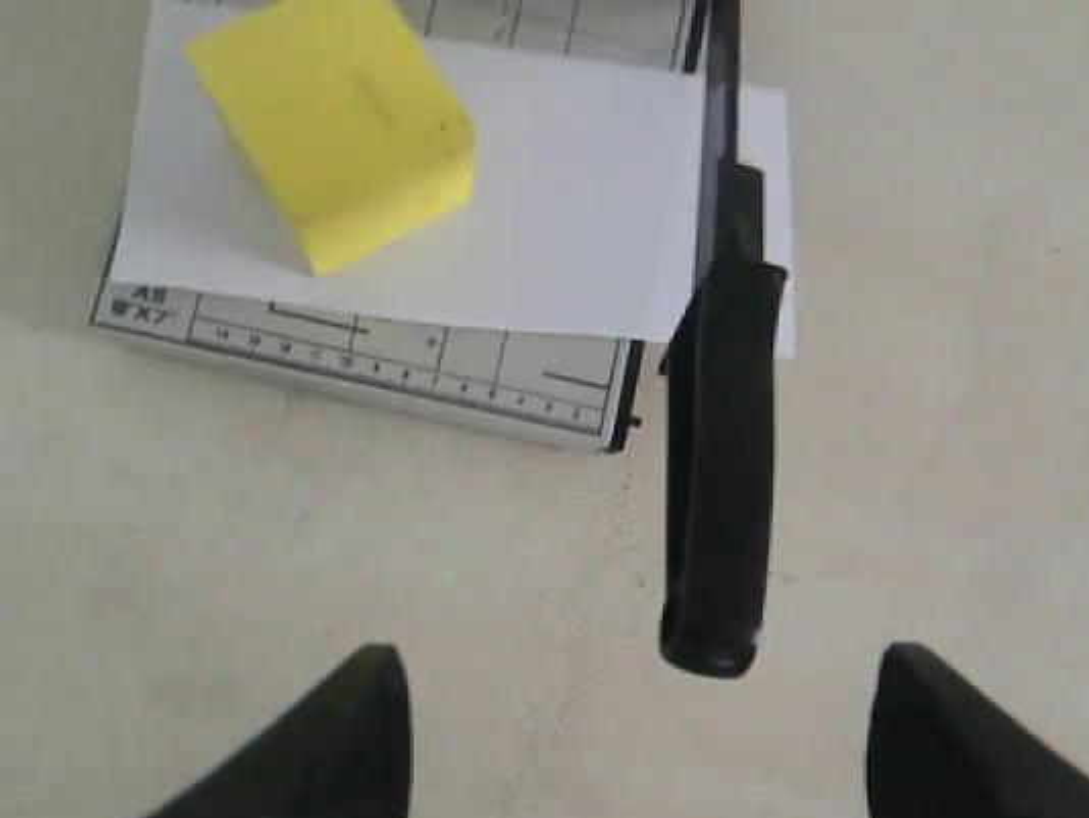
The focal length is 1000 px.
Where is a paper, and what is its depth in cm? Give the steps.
Location: (329, 92)
Opposite edges: (253, 163), (434, 63)
Apparent size = √((434 - 253)² + (163 - 63)²) = 207 px
True size ≈ 6.0 cm
Distance from the camera = focal length · true size / apparent size = 1000 · 6.0 / 207 = 29.0 cm
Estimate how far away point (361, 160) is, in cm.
29.2
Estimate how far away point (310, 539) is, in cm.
36.7
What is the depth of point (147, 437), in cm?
36.1
